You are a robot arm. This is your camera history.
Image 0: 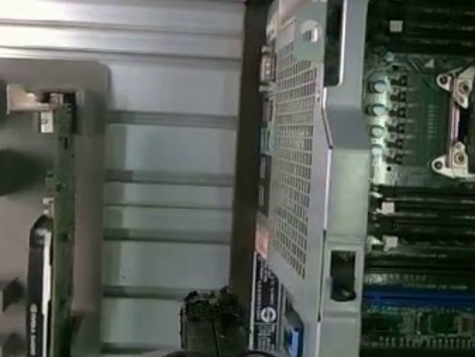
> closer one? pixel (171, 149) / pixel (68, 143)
pixel (68, 143)
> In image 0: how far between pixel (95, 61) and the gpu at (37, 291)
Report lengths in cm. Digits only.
15.5
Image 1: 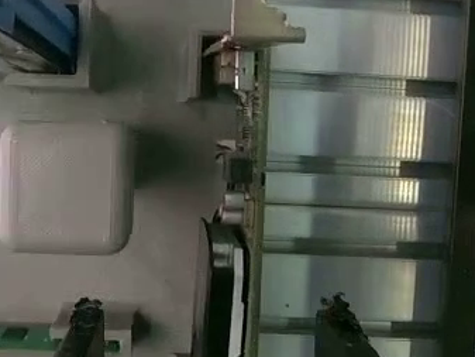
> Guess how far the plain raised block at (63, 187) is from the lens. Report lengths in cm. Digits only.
11.7
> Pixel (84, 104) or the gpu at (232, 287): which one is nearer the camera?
gpu at (232, 287)
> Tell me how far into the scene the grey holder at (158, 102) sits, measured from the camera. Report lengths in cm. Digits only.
25.6
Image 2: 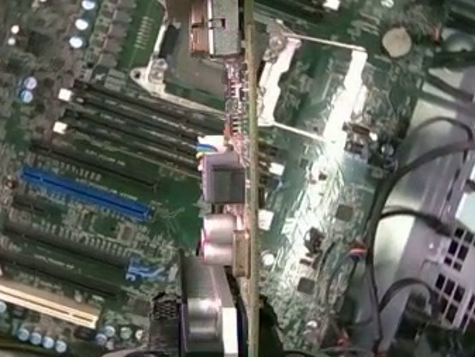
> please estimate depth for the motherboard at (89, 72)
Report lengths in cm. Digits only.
36.6
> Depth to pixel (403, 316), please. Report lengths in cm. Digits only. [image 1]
28.4
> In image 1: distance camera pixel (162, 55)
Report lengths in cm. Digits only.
25.5
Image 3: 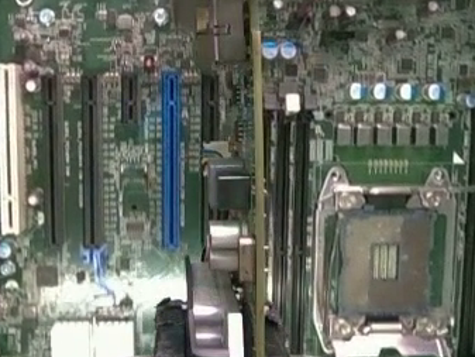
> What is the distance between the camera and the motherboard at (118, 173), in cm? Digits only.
28.8
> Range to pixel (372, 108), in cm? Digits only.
29.8
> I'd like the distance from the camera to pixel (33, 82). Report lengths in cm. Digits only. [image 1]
21.1
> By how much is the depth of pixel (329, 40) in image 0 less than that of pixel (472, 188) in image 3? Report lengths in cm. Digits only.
5.6
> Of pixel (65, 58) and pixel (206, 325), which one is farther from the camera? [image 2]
pixel (65, 58)
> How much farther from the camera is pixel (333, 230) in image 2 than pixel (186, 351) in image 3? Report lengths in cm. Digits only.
28.3
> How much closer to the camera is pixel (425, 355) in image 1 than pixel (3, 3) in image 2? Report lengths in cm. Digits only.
4.9
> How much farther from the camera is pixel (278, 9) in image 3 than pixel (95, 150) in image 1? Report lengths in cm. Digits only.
16.0
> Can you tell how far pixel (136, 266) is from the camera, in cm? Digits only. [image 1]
26.2
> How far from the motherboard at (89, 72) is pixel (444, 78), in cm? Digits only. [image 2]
25.3
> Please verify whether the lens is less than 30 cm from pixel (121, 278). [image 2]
No
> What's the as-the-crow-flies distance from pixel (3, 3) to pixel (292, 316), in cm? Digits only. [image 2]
28.9
